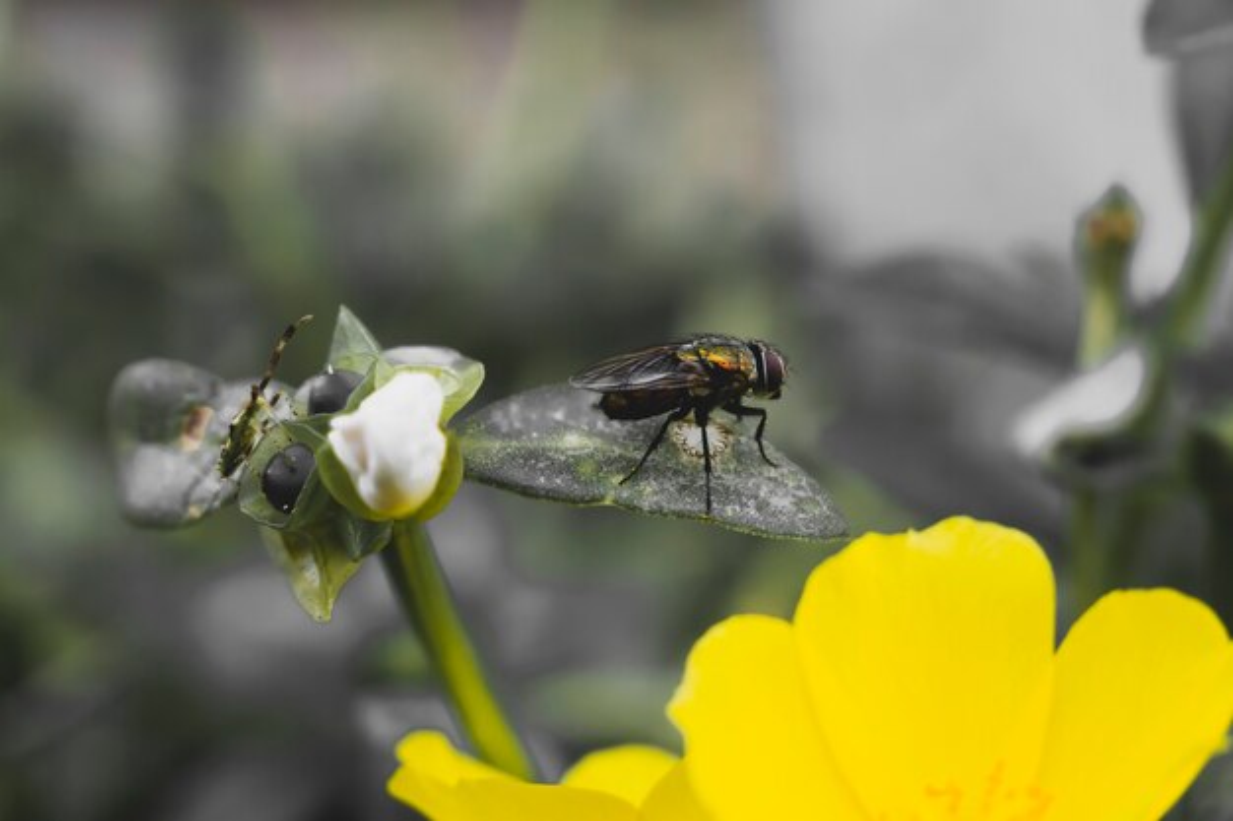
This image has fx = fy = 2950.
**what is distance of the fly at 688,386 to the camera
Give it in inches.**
Approx. 4.9 in

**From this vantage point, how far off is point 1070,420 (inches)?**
Approx. 6.0 in

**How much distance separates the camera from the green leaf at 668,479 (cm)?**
Approx. 12.1 cm

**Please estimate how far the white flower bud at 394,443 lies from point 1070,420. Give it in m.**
Approx. 0.052 m

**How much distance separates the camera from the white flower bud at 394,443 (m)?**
Approx. 0.110 m

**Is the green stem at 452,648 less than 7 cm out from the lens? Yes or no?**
No

